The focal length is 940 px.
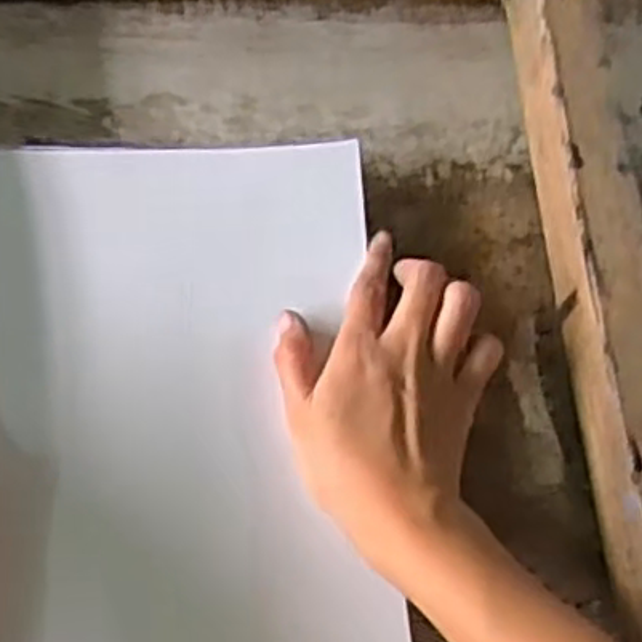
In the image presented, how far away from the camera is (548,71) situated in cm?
52.2

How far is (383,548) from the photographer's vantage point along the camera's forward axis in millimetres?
378

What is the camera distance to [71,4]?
0.55 meters

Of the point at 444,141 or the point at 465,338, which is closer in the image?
the point at 465,338

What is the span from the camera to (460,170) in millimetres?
539

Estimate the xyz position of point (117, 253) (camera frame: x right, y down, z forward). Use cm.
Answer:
(-9.9, -3.2, 45.6)

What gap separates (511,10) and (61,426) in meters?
0.34

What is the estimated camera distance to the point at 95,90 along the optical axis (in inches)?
20.55

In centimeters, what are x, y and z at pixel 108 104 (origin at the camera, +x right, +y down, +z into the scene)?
(-11.6, -11.6, 51.9)

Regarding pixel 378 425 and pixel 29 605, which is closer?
pixel 29 605

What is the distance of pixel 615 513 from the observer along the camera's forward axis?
1.391 feet

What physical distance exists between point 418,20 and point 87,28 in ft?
0.62

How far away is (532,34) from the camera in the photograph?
0.54 meters

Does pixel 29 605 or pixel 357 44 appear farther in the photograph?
pixel 357 44

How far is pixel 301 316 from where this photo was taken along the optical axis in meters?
0.45

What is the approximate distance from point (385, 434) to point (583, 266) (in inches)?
5.08

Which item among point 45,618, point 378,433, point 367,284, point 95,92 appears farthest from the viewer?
point 95,92

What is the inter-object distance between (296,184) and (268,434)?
0.447 feet

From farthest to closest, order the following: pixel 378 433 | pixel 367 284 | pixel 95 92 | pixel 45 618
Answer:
pixel 95 92
pixel 367 284
pixel 378 433
pixel 45 618

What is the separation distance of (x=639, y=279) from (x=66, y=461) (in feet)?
0.88

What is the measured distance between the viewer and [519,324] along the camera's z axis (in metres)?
0.50

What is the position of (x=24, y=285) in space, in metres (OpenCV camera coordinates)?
(-0.142, -0.018, 0.440)

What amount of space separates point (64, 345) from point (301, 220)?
0.13 metres
